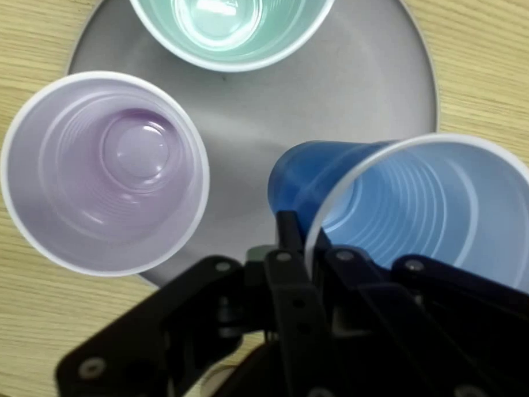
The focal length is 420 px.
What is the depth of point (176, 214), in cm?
23.6
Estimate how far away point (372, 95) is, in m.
0.311
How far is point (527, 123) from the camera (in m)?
0.325
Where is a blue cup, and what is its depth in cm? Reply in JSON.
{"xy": [444, 204], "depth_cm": 18.9}
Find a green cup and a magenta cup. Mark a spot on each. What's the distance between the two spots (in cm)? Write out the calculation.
Green cup: at (225, 31), depth ≈ 29.2 cm
Magenta cup: at (104, 169), depth ≈ 30.1 cm
Difference in the image plane ≈ 12.8 cm
Depth difference = 30.1 − 29.2 = 0.9 cm
Total distance = √(difference in the image plane² + depth difference²) = √(12.8² + 0.9²) = 12.8 cm
